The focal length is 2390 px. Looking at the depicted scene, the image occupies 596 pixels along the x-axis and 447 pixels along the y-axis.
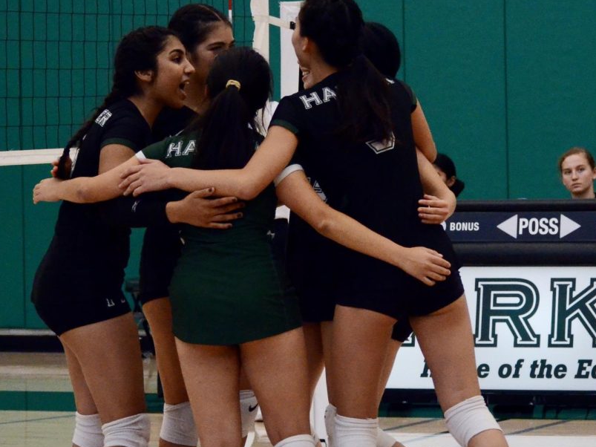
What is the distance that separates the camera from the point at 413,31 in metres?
19.8

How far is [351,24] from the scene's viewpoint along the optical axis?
5843mm

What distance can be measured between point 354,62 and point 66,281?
3.22ft

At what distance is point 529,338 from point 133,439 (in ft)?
19.8

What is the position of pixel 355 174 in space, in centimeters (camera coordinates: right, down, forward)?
(14, -12, 578)

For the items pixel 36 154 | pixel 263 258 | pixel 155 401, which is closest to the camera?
pixel 263 258

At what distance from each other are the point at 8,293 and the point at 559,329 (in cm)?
933

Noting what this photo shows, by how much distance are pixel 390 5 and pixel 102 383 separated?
1379 centimetres

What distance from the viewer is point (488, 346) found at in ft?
39.9

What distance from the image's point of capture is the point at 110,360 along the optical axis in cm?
621

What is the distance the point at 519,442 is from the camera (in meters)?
10.5

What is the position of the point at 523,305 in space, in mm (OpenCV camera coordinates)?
(1147, 417, 12165)

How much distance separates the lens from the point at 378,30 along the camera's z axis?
6371 millimetres

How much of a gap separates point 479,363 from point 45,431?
2.22 meters

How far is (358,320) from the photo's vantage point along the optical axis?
5698 mm

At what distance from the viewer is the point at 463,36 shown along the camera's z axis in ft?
64.2

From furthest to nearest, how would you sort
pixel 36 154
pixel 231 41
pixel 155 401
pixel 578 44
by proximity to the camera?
pixel 578 44, pixel 155 401, pixel 36 154, pixel 231 41

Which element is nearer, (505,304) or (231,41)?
(231,41)

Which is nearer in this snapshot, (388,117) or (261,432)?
(388,117)

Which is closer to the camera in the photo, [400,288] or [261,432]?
[400,288]

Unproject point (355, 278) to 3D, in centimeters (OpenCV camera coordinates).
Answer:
(14, 13, 577)

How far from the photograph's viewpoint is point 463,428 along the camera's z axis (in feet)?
19.6

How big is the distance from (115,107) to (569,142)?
1313 centimetres
